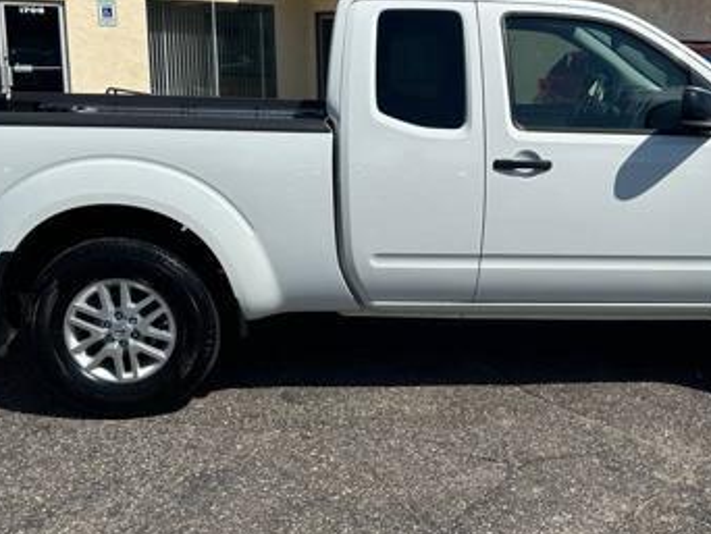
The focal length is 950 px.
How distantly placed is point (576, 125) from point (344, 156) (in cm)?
107

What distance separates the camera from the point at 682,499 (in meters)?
3.53

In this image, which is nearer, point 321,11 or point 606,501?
point 606,501

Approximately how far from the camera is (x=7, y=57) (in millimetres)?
13654

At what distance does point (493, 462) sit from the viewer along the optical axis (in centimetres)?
388

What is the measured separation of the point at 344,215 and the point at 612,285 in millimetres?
1280

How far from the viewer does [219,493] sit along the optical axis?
12.1 feet

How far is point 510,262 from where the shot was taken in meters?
4.29

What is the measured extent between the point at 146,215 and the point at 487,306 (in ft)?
5.28

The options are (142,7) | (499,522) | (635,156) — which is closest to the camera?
(499,522)

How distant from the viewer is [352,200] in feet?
13.9

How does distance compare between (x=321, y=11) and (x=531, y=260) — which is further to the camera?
(x=321, y=11)

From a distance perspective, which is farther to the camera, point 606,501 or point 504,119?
point 504,119

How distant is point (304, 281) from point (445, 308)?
67cm

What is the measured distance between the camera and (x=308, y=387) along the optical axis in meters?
4.79

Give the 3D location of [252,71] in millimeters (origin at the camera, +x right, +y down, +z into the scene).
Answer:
(-1777, -3413, 16683)

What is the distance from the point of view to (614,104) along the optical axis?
14.0 ft

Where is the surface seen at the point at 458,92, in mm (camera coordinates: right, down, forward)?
(465, -787, 4236)

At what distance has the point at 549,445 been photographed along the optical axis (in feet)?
13.2

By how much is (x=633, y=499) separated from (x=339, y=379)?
1773 mm

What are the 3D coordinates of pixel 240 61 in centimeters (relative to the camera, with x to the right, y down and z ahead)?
(-197, -355, 1651)

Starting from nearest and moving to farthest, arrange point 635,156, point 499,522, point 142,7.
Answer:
point 499,522, point 635,156, point 142,7

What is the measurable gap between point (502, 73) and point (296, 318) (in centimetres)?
232
